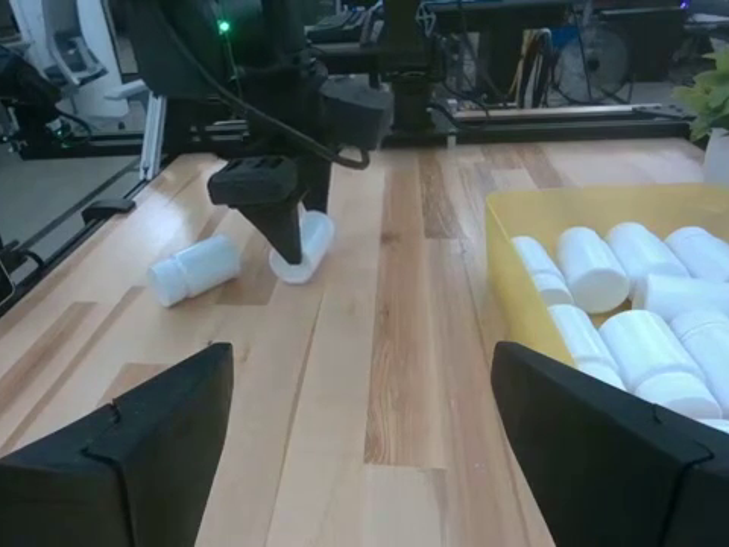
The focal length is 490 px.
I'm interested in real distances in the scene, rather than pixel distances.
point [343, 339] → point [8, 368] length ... 9.7 inches
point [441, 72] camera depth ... 26.7 inches
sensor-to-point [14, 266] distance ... 16.8 inches
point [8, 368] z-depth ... 13.1 inches
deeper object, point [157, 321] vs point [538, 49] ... point [538, 49]
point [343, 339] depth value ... 14.2 inches
